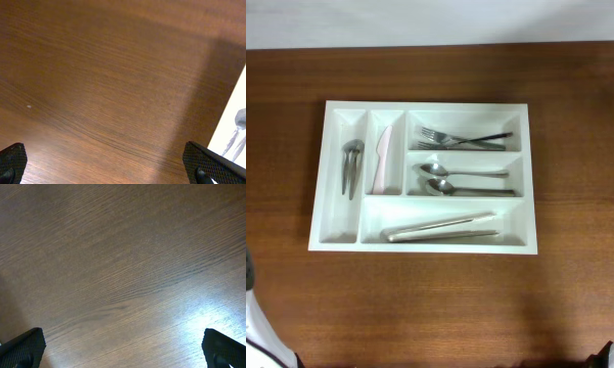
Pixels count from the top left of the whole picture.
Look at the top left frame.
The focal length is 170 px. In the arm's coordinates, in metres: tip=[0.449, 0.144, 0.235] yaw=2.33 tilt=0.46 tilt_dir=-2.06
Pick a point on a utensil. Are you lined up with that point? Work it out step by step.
Utensil: pixel (245, 123)
Where the gripper would land: (124, 107)
Offset right in the image ~ 0.213 m
Offset up in the image ~ -0.022 m
Image right, in the arm's axes = (cos(yaw), sin(yaw)) = (cos(2.33), sin(2.33)) = (-0.688, 0.725)
Image up, in the arm's axes = (-sin(yaw), cos(yaw)) = (-0.725, -0.688)
Move = offset right * image right + offset up * image up = 0.213 * (-0.688, 0.725) + (-0.022) * (-0.725, -0.688) = (-0.131, 0.170) m
Goal = tip + move = (0.449, 0.144) + (-0.131, 0.170) = (0.318, 0.314) m
Distance to move = sqrt((-0.131)**2 + 0.170**2) = 0.215 m
Lined up (within 0.02 m)? 0.215 >= 0.02, so no
